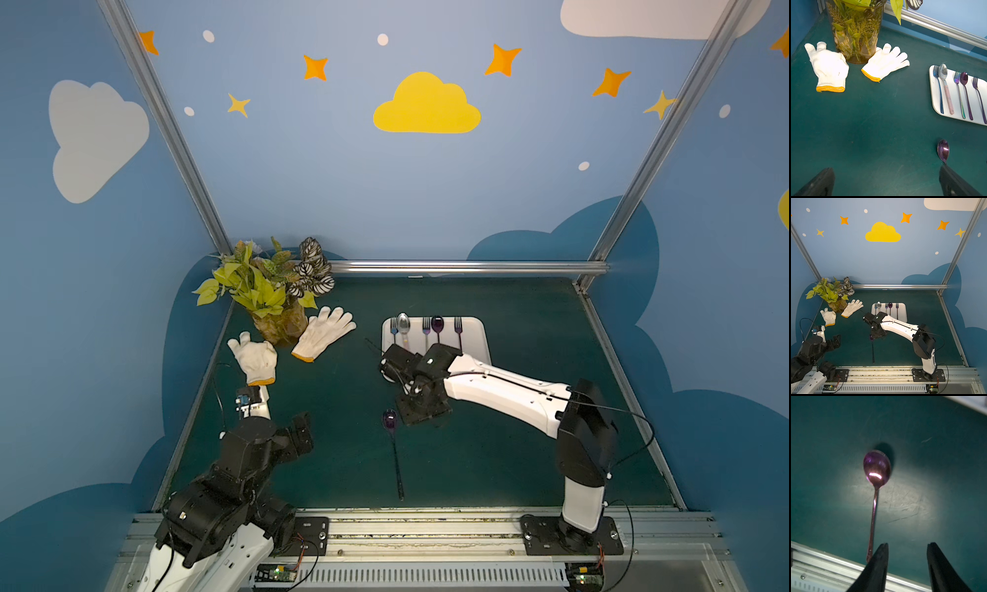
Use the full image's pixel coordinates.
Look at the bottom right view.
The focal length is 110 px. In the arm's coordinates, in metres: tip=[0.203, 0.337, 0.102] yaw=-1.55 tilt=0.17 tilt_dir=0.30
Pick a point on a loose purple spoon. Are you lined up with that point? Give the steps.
Loose purple spoon: pixel (877, 469)
Spot straight below the gripper: (907, 507)
Offset right in the image ≈ -0.042 m
Offset up in the image ≈ 0.060 m
Image right, in the arm's axes = (cos(yaw), sin(yaw)) = (cos(-1.55), sin(-1.55)) = (0.021, -1.000)
Image up, in the arm's axes = (-sin(yaw), cos(yaw)) = (1.000, 0.021)
Move = offset right × image right + offset up × image up = -0.042 × (0.021, -1.000) + 0.060 × (1.000, 0.021) = (0.059, 0.043) m
Target = tip + move = (0.203, 0.337) + (0.059, 0.043) = (0.262, 0.380) m
Distance to move = √(0.059² + 0.043²) = 0.073 m
Lined up (within 0.02 m)? 0.073 ≥ 0.02, so no
